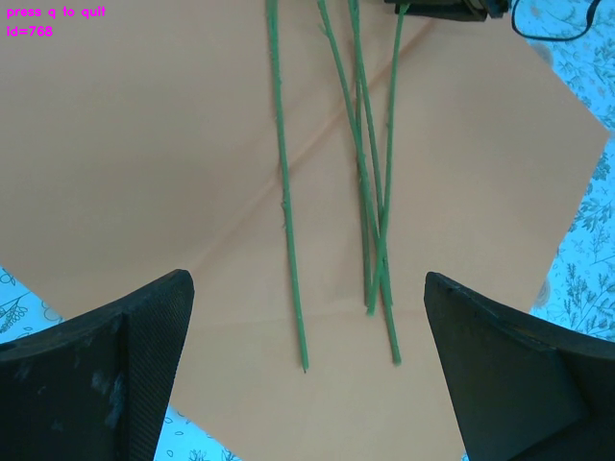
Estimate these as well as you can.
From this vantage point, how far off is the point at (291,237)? About 31.2cm.
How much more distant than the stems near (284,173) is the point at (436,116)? Close to 7.5cm.
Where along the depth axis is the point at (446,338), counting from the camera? 12.3cm.
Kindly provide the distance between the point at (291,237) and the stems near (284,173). Straight line: 5.6cm.
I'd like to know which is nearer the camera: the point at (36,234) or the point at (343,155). The point at (36,234) is nearer the lens.
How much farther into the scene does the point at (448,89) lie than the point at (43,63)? Just about 13.2cm.
